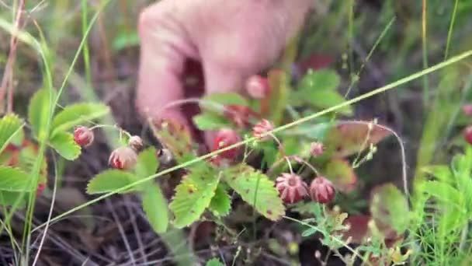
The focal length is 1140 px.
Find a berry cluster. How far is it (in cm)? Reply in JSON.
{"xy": [302, 190], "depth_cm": 47.4}
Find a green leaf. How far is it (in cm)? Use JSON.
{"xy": [194, 194], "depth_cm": 48.0}
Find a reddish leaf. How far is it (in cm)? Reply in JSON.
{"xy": [352, 138], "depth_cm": 51.8}
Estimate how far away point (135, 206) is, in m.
0.571
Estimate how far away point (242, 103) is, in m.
0.541
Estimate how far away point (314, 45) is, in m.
0.684
